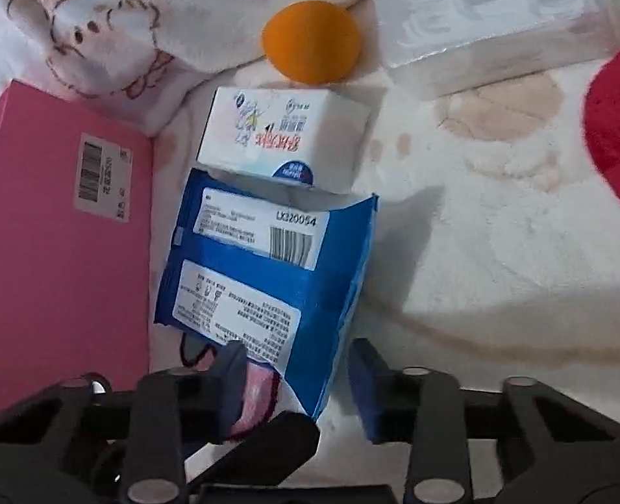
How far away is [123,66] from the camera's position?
0.26 metres

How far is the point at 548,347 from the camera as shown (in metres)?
0.14

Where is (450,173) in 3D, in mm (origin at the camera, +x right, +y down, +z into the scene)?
(51, -29, 171)

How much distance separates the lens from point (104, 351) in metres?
0.24

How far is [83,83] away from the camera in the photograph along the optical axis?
0.27 meters

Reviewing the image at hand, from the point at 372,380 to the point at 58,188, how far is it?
21.2 cm

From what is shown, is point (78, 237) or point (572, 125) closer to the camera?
point (572, 125)

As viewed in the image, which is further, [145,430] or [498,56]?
[498,56]

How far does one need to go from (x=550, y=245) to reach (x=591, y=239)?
1.4 centimetres

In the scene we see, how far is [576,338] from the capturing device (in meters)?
0.13

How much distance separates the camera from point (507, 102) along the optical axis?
16.1 cm

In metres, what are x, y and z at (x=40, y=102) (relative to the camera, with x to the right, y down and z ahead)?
(-0.153, -0.085, 0.236)

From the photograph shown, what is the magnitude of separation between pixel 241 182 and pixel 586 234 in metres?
0.15

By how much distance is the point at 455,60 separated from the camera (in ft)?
0.52

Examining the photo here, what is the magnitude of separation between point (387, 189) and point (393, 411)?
11.0 cm

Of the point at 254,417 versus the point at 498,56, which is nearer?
the point at 498,56

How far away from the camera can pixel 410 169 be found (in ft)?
0.60
